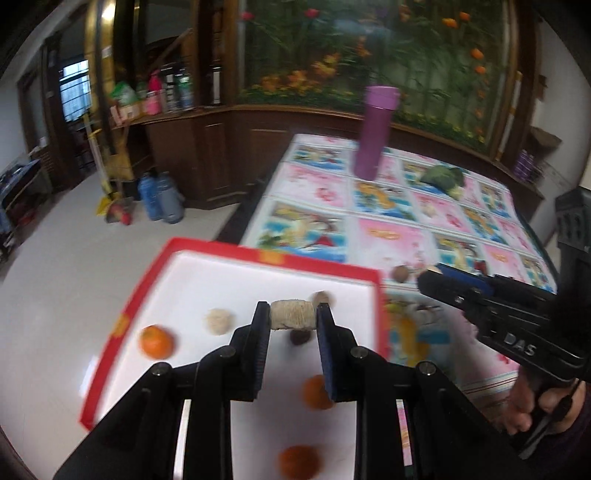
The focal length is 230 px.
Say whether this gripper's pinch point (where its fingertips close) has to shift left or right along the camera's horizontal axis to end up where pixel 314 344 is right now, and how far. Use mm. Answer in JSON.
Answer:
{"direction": "right", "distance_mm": 20}

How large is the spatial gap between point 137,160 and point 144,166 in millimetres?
114

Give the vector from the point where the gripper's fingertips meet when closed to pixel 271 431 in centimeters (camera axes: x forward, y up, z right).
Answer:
(1.2, -11.5, -1.8)

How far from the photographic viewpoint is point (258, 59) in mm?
1000

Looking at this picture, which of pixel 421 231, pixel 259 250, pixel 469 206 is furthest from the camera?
pixel 469 206

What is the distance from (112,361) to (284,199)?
1.147ft

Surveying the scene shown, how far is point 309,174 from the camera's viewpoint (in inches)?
18.29

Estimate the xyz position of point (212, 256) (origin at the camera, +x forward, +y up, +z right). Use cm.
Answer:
(27.1, -0.8, -10.0)

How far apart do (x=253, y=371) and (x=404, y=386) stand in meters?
0.054

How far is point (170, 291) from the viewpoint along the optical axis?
235mm

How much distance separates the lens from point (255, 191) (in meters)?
0.416

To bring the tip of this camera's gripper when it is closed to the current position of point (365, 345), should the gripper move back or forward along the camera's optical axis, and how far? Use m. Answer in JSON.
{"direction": "forward", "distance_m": 0.074}

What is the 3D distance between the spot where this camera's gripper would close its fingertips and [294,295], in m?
0.113

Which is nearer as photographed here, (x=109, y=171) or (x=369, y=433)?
(x=369, y=433)

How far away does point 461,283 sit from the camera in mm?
127

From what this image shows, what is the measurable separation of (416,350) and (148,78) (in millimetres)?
2162

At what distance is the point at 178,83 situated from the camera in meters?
1.127

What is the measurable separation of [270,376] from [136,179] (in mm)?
2054

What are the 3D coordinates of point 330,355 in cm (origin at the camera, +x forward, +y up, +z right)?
(8.0, -4.0, 1.4)

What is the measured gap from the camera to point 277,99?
1.141 metres

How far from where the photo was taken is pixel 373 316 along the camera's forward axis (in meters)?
0.223

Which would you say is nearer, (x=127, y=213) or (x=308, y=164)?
(x=308, y=164)

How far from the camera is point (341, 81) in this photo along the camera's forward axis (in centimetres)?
104.1

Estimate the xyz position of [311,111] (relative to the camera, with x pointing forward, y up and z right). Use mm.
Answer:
(1114, 778, 104)

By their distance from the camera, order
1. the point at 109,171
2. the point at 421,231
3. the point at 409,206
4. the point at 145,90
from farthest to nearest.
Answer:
the point at 109,171, the point at 145,90, the point at 409,206, the point at 421,231

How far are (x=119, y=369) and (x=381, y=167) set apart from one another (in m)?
0.651

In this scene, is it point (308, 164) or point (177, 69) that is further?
point (177, 69)
